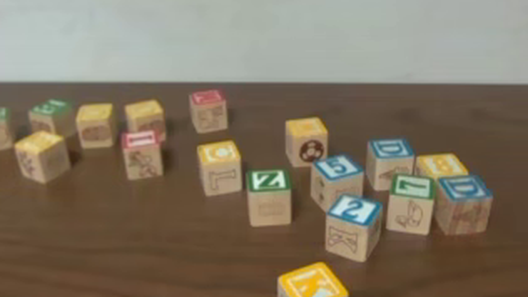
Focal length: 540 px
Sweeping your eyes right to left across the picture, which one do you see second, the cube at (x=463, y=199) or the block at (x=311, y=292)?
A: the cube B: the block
B
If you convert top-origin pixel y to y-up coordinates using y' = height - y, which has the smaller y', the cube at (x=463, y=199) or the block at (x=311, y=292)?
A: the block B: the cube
A
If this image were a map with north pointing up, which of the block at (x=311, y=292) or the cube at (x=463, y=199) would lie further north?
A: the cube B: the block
A
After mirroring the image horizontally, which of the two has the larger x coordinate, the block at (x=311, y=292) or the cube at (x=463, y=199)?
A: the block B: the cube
A
